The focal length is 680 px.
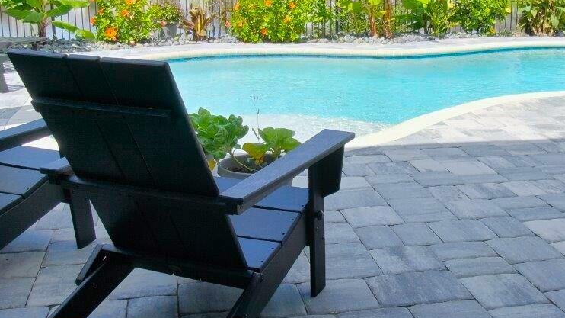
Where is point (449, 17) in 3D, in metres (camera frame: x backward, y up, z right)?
(-12.95, 2.77, 3.28)

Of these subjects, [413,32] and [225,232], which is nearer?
[225,232]

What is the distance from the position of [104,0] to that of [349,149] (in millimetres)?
8218

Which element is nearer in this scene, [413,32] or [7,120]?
[7,120]

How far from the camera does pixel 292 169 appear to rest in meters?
2.27

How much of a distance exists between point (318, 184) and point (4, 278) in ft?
4.73

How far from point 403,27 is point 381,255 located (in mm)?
10563

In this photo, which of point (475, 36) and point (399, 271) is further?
point (475, 36)

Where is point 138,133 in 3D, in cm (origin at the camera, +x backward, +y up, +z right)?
(-206, 8, -43)

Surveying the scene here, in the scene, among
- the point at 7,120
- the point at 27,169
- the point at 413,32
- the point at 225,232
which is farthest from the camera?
the point at 413,32

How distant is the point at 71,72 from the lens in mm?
2073

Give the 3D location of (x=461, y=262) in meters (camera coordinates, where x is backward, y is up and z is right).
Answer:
(-3.06, -0.47, 0.82)

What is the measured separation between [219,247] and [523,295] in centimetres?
132

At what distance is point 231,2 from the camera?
508 inches

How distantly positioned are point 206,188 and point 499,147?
3402mm

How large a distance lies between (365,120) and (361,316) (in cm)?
549

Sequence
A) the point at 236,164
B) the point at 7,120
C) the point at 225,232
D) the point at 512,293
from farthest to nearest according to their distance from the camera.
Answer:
the point at 7,120, the point at 236,164, the point at 512,293, the point at 225,232

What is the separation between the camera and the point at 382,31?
12.7 metres

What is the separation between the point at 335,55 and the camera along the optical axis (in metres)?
11.5

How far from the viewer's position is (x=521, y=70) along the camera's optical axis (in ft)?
36.0

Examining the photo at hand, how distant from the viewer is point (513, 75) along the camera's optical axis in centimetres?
1066

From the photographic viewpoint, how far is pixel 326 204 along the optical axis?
12.5 feet

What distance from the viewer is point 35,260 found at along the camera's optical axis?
3226 mm
